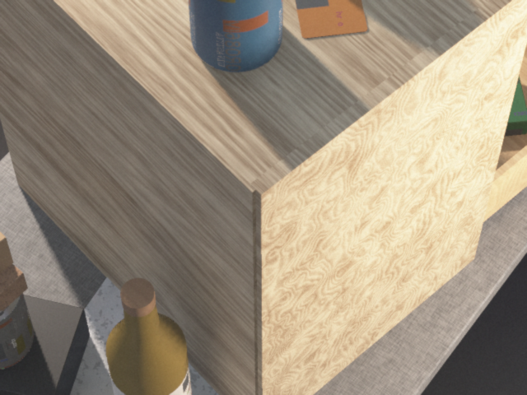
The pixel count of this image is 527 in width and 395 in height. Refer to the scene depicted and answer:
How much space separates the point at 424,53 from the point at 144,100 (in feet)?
0.750

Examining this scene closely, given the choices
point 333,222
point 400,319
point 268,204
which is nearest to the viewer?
point 268,204

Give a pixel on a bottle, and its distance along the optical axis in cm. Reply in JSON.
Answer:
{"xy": [146, 347], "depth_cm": 144.2}

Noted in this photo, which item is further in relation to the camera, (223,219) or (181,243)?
(181,243)

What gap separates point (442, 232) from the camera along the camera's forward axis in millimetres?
1601

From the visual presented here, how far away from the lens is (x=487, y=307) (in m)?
2.437

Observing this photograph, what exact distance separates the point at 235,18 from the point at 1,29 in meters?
0.353

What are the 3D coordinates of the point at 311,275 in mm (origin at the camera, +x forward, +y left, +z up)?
(1414, -43, -69)

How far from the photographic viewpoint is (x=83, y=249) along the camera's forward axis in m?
1.743

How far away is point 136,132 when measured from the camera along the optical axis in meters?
1.346

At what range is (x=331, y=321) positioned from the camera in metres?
1.544

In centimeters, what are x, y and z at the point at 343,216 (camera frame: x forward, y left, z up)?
(137.1, -6.9, -1.7)

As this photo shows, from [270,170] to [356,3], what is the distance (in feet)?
0.573

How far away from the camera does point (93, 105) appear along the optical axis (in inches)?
54.94

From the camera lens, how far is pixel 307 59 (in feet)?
4.184

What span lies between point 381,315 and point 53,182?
0.370m

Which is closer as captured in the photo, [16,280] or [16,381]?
[16,280]

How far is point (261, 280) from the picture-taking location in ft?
4.385
